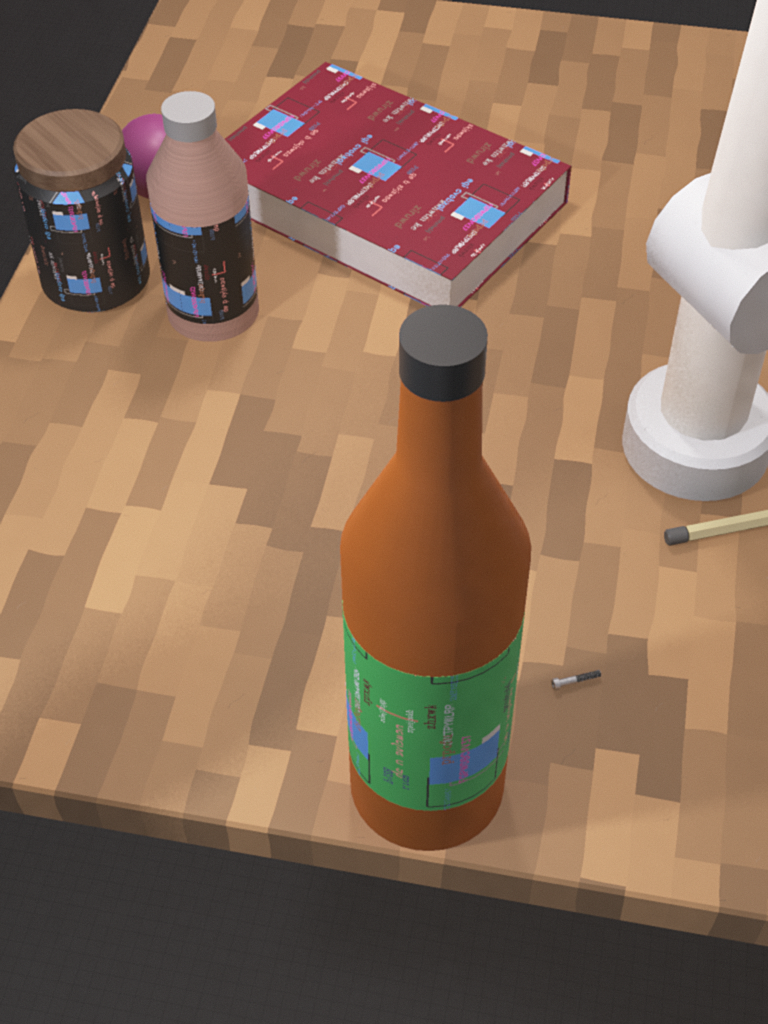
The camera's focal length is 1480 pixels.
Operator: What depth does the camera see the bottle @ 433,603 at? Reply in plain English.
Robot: I'd estimate 56.0 cm.
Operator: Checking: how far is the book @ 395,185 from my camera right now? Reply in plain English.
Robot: Maybe 98.0 cm.
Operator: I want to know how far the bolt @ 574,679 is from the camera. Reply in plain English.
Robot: Roughly 76.3 cm from the viewpoint.
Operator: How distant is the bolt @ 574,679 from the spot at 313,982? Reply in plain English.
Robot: roughly 78.0 cm
